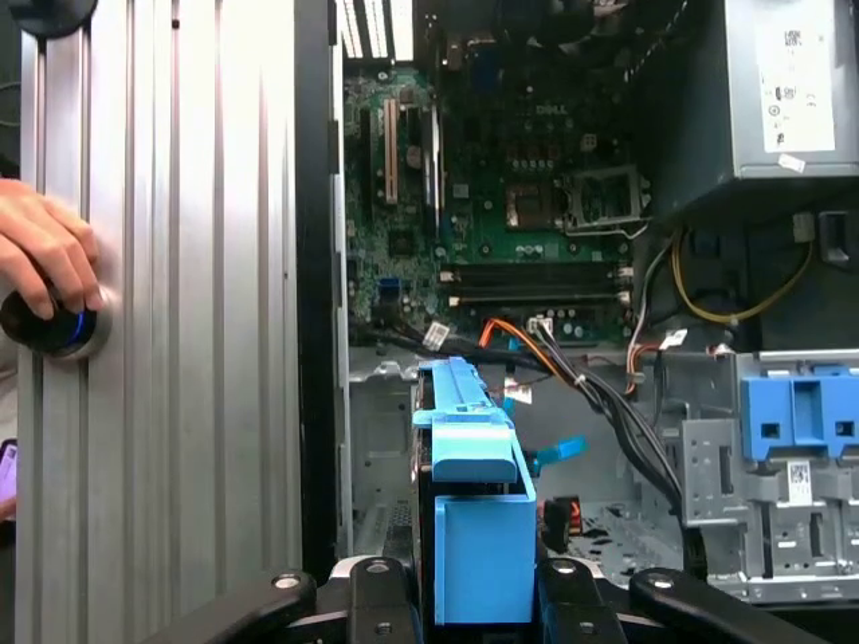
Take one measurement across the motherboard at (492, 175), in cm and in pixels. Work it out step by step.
Real size ≈ 21.8 cm
Edge pixels: (478, 332), (501, 82)
Apparent size = √((501 − 478)² + (332 − 82)²) = 251 px
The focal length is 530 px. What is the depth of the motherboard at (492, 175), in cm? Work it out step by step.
Depth = focal length × real size ÷ apparent size = 530 × 21.8 ÷ 251 = 46.0 cm
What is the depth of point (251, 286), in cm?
46.8
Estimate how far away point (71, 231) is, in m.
0.44
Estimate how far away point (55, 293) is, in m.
0.42
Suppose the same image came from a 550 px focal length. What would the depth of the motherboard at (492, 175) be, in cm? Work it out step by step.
Depth = focal length × real size ÷ apparent size = 550 × 21.8 ÷ 251 = 47.8 cm
